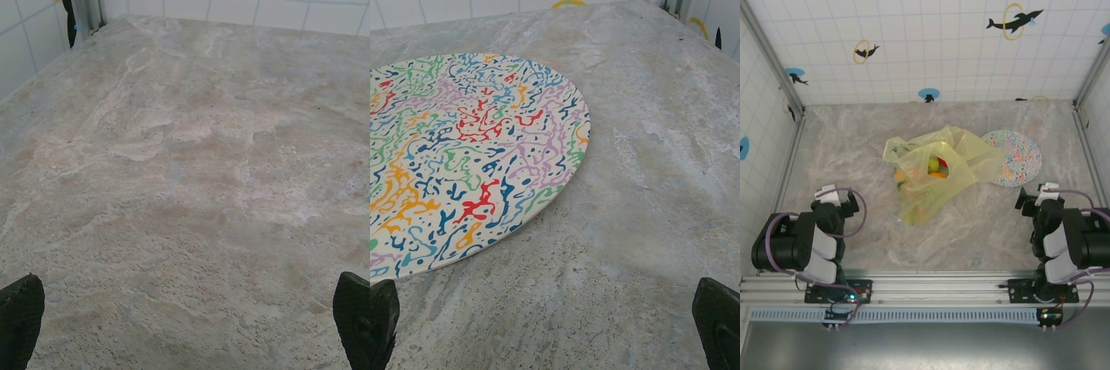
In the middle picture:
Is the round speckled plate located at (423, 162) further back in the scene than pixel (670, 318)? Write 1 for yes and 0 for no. 1
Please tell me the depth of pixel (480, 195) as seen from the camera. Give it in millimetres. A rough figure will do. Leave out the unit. 177
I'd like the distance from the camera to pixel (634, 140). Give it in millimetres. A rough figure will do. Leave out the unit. 218
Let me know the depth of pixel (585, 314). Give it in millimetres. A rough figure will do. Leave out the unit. 134
